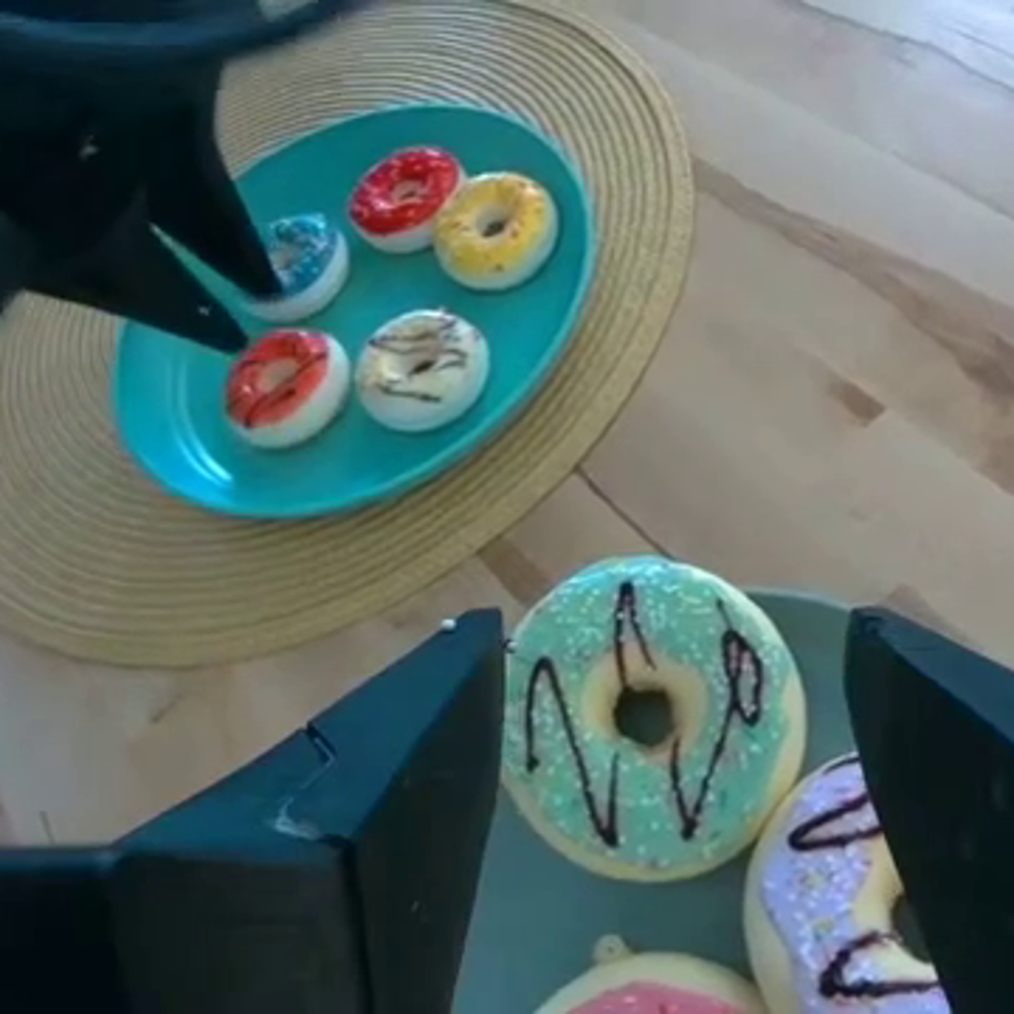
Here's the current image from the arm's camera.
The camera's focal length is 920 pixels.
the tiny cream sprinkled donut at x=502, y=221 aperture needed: 5 centimeters
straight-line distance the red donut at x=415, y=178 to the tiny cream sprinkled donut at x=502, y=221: 5 centimeters
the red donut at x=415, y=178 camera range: 38 centimeters
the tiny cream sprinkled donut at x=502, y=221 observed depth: 36 centimeters
